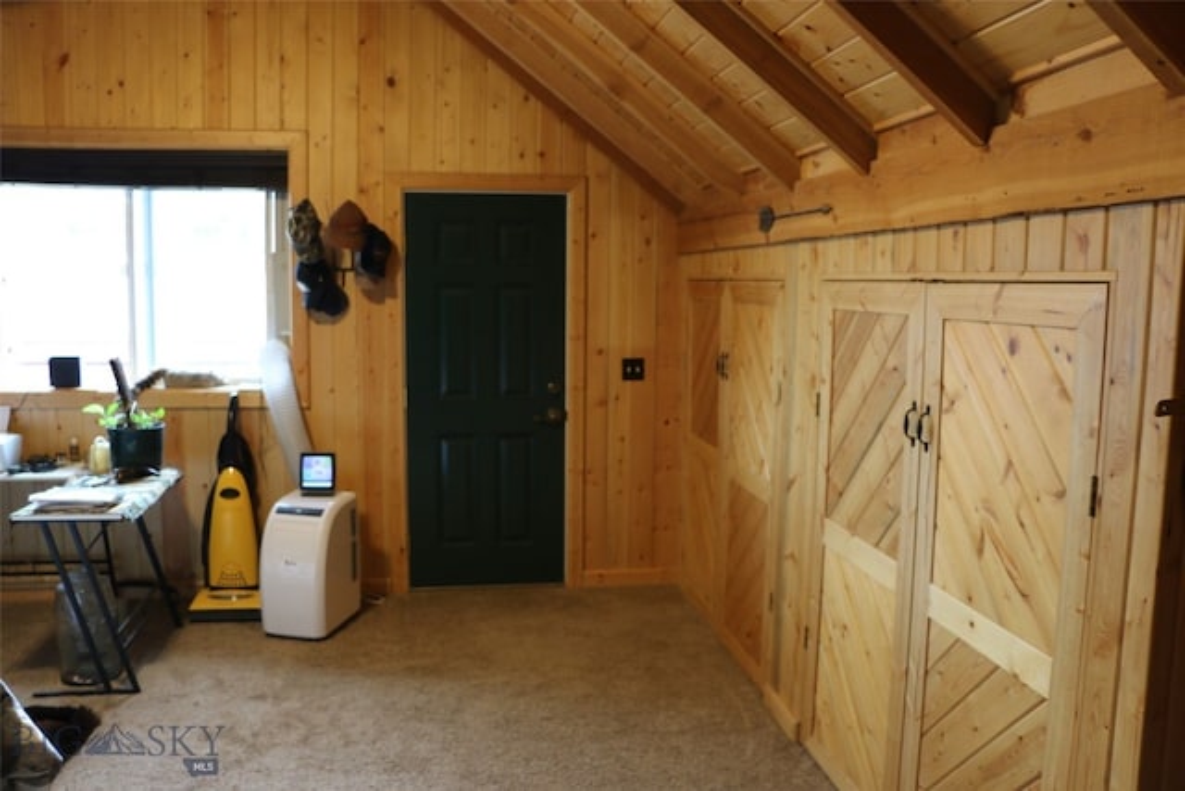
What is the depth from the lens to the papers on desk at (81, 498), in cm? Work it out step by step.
Edges: (28, 499), (122, 498)
True span parallel to the image plane ≈ 35.7 cm
Span in the image = √((122 − 28)² + (499 − 498)²) = 94 px
Focal length ≈ 970 px
Depth = focal length × true span / span in the image = 970 × 35.7 / 94 = 368.4 cm
